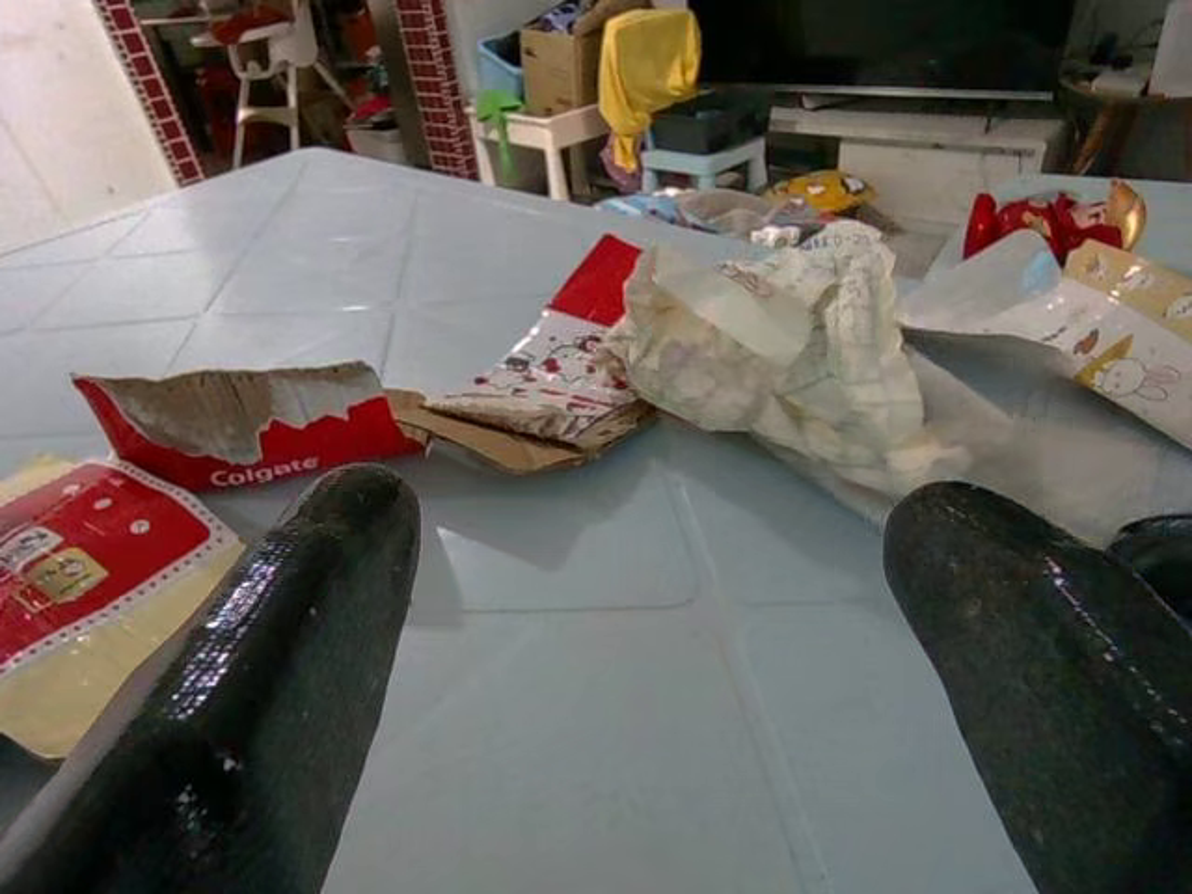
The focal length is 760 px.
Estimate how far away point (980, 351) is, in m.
0.293
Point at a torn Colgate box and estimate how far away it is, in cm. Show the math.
Position in the image: (244, 419)
Opposite edges: (106, 436), (400, 419)
Size in pixels = √((400 - 106)² + (436 - 419)²) = 294 px
True size ≈ 10.8 cm
Distance from the camera = focal length × true size / size in pixels = 760 × 10.8 / 294 = 27.9 cm
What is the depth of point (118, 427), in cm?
27.3
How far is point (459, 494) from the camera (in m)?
0.270
